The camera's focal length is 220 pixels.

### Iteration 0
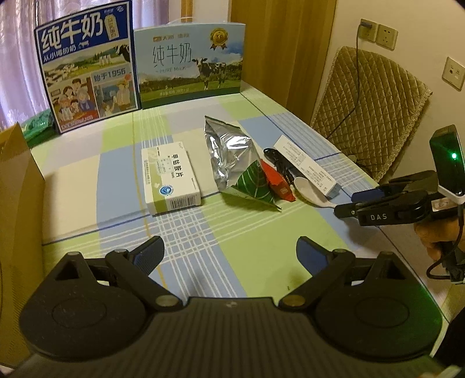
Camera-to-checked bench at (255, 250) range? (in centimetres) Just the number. 24.5
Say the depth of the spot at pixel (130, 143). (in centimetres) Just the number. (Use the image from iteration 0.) 37.7
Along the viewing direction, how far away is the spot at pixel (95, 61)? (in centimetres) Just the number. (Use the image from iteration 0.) 34.1

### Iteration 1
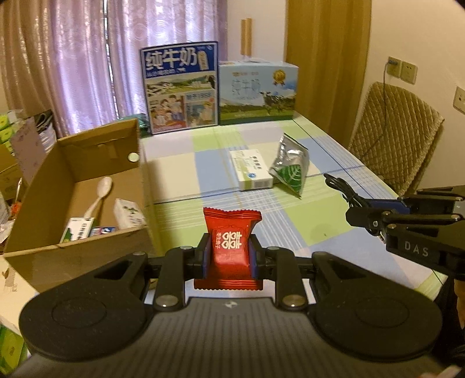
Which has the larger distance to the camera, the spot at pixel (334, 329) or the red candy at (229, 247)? red candy at (229, 247)
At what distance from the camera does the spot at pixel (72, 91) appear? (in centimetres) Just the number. 114.9
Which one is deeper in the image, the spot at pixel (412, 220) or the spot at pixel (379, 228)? spot at pixel (379, 228)
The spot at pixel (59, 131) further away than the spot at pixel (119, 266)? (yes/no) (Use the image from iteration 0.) yes

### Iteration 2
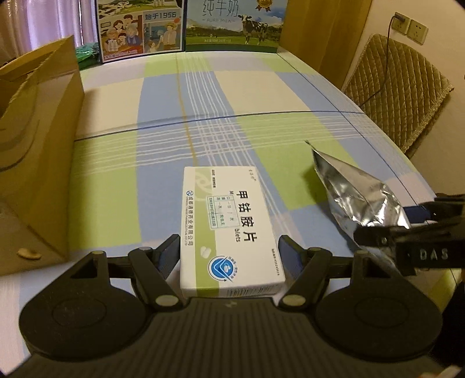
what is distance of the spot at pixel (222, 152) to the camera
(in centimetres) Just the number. 26.0
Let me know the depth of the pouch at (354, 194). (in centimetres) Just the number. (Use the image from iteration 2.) 17.4
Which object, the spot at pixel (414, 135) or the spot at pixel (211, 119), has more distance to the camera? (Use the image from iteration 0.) spot at pixel (414, 135)
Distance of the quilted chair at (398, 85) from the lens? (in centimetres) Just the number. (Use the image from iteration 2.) 56.9
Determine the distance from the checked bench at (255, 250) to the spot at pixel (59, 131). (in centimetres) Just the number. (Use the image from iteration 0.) 51.1
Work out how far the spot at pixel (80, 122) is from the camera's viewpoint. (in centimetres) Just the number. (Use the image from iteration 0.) 41.0
